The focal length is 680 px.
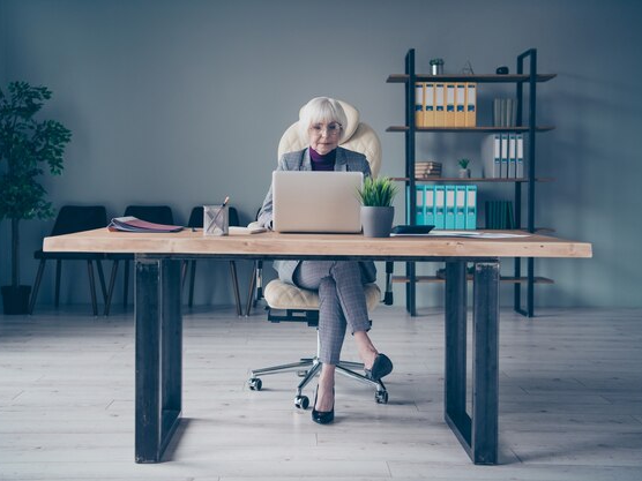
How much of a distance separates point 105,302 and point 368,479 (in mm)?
3293

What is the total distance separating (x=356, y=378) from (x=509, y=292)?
2.85 m

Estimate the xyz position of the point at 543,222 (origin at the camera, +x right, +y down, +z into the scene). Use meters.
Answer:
(1.74, -0.14, 5.33)

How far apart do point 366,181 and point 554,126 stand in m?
3.66

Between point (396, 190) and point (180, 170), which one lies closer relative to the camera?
point (396, 190)

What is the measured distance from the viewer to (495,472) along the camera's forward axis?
2001 millimetres

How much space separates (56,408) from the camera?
8.38 feet

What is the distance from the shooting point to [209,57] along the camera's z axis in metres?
5.27

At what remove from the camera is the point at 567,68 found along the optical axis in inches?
209

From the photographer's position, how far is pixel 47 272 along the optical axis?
517cm

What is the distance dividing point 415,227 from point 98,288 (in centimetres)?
369

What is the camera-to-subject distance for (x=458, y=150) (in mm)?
5300

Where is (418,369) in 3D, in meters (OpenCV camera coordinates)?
(0.47, 0.62, 3.28)

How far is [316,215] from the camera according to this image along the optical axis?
2.08 metres

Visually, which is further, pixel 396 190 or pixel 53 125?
pixel 53 125

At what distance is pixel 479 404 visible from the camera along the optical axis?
2.03 meters

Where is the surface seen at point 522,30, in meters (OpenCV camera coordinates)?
(1.56, -1.63, 5.29)

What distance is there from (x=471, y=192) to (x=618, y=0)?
1.97 metres

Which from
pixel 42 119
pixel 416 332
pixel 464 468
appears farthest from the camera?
pixel 42 119

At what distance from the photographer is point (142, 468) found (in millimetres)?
1984

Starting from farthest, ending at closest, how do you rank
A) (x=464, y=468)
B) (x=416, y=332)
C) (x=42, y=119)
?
(x=42, y=119), (x=416, y=332), (x=464, y=468)

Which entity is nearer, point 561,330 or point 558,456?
point 558,456

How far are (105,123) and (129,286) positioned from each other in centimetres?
127
